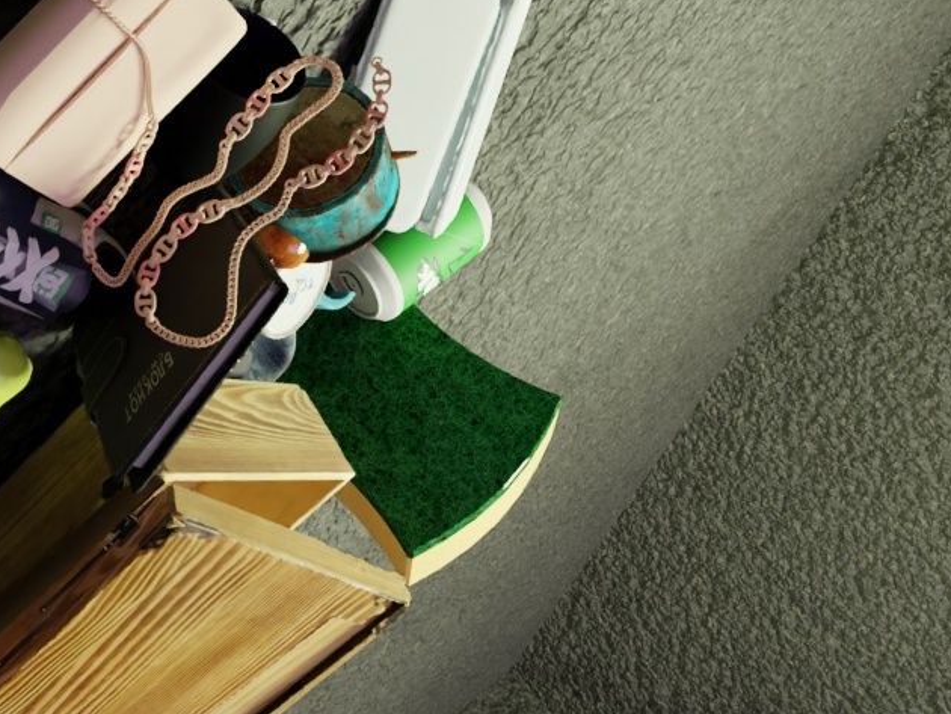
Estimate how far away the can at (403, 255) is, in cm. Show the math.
Edges: (332, 288), (487, 200)
Actual size across the line of sight ≈ 15.7 cm
Size in pixels = √((487 - 332)² + (288 - 200)²) = 178 px
Focal length ≈ 1390 px
Distance from the camera = focal length × actual size / size in pixels = 1390 × 15.7 / 178 = 122.6 cm
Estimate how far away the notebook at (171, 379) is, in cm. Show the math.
Edges: (255, 210), (92, 423)
Actual size across the line of sight ≈ 17.3 cm
Size in pixels = √((255 - 92)² + (423 - 210)²) = 268 px
Distance from the camera = focal length × actual size / size in pixels = 1390 × 17.3 / 268 = 89.7 cm
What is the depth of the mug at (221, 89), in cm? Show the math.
Edges: (284, 32), (172, 187)
Actual size across the line of sight ≈ 12.3 cm
Size in pixels = √((284 - 172)² + (187 - 32)²) = 191 px
Distance from the camera = focal length × actual size / size in pixels = 1390 × 12.3 / 191 = 89.5 cm
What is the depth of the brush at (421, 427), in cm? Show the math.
Edges: (297, 334), (529, 481)
Actual size across the line of sight ≈ 24.1 cm
Size in pixels = √((529 - 297)² + (481 - 334)²) = 275 px
Distance from the camera = focal length × actual size / size in pixels = 1390 × 24.1 / 275 = 121.8 cm
